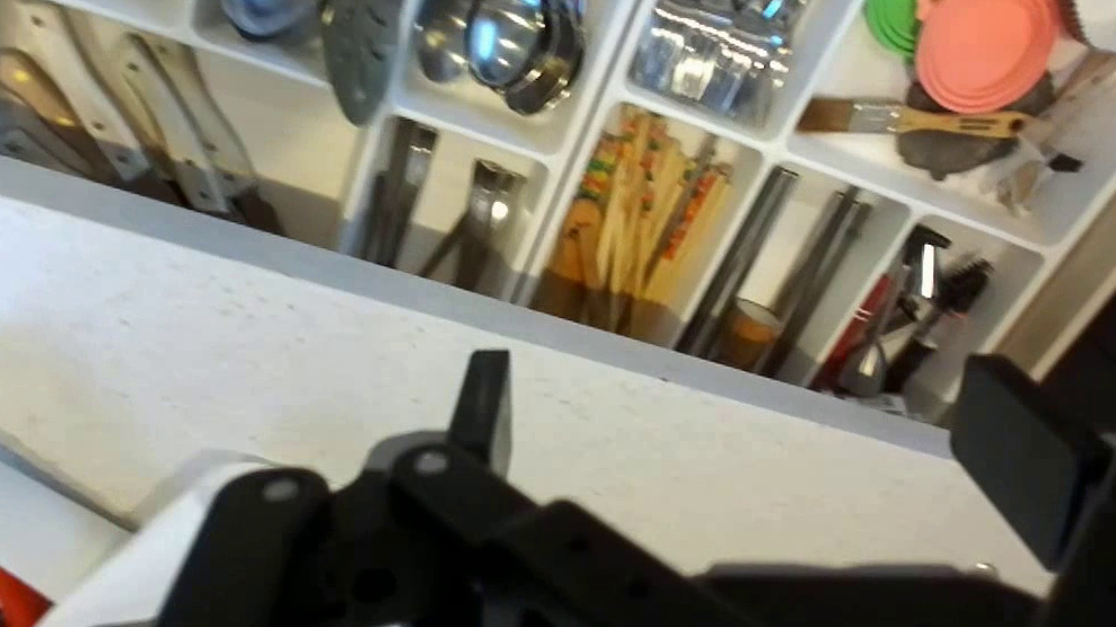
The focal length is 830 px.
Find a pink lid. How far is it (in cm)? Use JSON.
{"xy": [990, 26], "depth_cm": 53.8}
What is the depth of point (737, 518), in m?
0.561
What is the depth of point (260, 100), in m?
0.539
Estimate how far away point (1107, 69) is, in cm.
54.2
